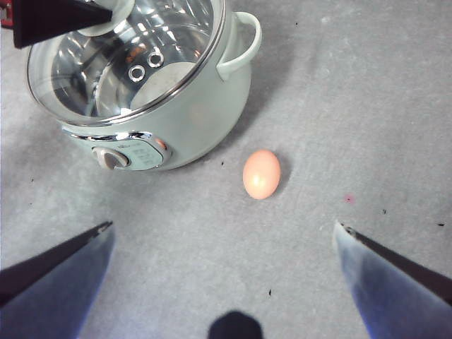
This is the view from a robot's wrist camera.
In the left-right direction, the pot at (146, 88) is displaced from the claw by 12.2cm left.
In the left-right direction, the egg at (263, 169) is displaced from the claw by 3.4cm right.
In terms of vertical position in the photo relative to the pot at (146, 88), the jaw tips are further down.
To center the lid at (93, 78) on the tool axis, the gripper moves 18.0cm left and 3.1cm up.
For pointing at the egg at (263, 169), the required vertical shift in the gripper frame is down.
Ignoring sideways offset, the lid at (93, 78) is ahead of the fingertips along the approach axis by 32.7cm.
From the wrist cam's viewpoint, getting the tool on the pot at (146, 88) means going up.
